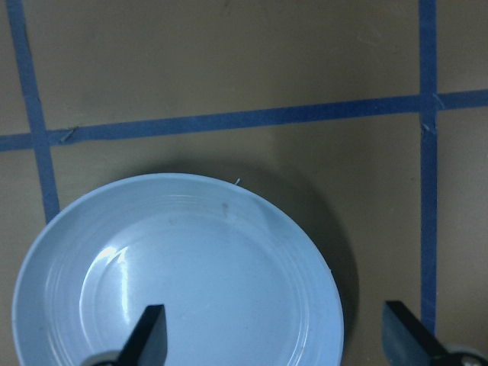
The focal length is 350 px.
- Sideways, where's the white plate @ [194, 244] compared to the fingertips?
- 45 mm left
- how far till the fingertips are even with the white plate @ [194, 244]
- 67 mm
